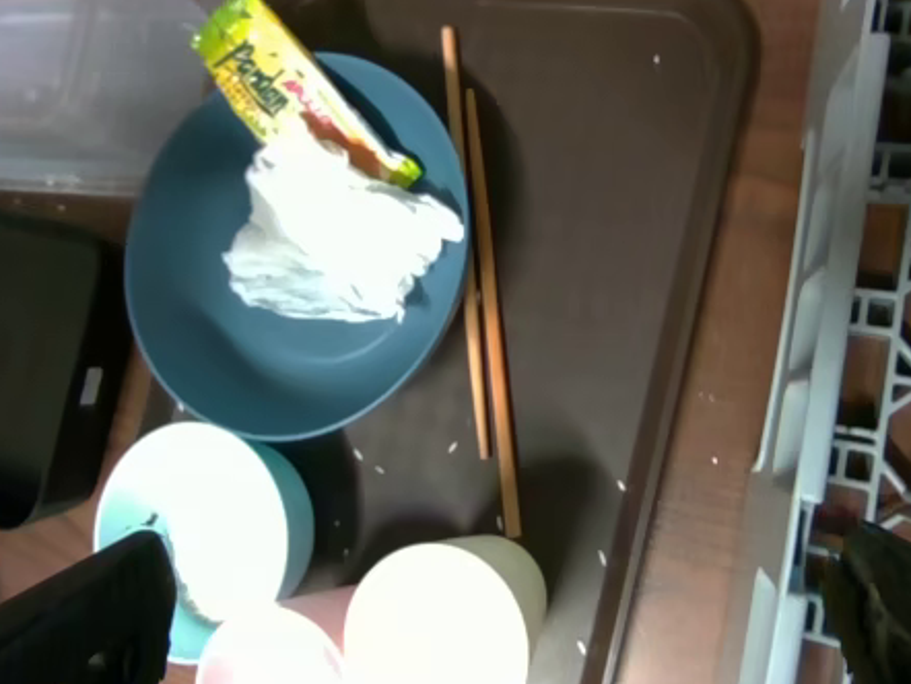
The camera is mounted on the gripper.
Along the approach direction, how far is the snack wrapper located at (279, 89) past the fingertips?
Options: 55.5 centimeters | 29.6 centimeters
29.6 centimeters
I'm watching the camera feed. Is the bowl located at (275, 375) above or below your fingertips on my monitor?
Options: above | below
above
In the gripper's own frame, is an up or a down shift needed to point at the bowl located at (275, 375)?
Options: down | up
down
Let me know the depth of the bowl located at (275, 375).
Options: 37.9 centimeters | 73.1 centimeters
37.9 centimeters
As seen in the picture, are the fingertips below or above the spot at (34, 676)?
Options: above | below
above
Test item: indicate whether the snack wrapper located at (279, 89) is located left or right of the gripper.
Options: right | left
left
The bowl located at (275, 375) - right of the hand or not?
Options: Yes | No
No
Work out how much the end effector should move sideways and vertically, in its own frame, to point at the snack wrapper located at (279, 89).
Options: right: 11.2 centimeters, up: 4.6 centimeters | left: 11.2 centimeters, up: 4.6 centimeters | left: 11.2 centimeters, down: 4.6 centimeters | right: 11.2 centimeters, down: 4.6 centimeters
left: 11.2 centimeters, up: 4.6 centimeters
